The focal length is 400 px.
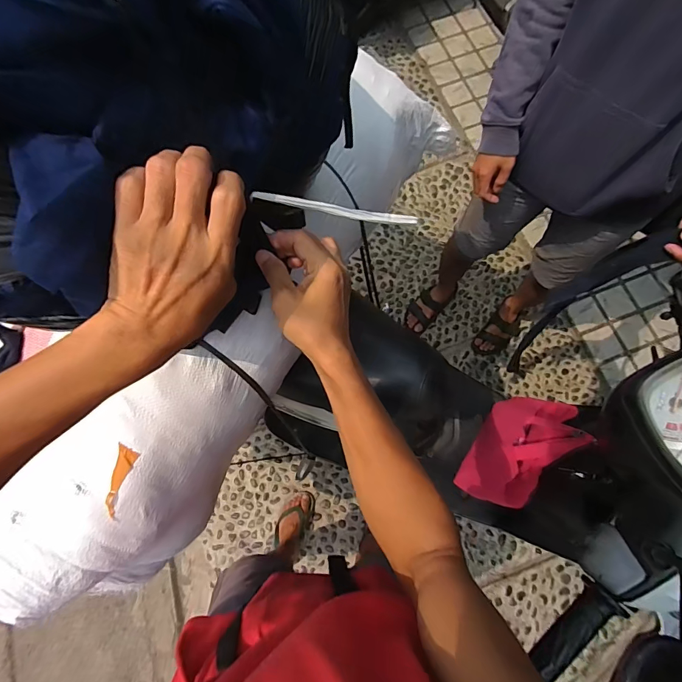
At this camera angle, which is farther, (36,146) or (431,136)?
(431,136)

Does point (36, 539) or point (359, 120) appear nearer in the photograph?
point (36, 539)

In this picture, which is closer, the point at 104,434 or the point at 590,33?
the point at 104,434

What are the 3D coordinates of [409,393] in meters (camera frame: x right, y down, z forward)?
(0.136, 0.106, 0.774)

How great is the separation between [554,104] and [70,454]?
2.970 feet

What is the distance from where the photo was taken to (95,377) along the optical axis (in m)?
0.261

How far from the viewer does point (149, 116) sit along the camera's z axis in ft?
0.835

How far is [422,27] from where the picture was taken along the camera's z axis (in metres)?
2.169

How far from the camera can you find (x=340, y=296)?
1.184 feet

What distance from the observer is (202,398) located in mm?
522

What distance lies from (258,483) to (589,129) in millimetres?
1368

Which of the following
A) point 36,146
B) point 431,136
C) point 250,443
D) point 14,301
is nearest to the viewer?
point 36,146

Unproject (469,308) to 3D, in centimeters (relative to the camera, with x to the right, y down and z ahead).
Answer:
(52.4, -12.9, 161.3)

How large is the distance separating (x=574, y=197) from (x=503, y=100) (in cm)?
22.1

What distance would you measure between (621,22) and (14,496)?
3.340 feet

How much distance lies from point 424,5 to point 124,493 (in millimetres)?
2645

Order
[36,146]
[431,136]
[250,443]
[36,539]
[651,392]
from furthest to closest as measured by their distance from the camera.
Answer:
[250,443], [431,136], [36,539], [651,392], [36,146]

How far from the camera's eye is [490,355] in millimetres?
1530

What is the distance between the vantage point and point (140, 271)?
26.2 cm

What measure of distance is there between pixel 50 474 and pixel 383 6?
2350 mm

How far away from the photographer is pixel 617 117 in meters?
0.635

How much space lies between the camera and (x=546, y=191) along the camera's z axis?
2.595ft

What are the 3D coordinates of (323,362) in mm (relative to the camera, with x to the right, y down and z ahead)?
(-15, 21, 358)
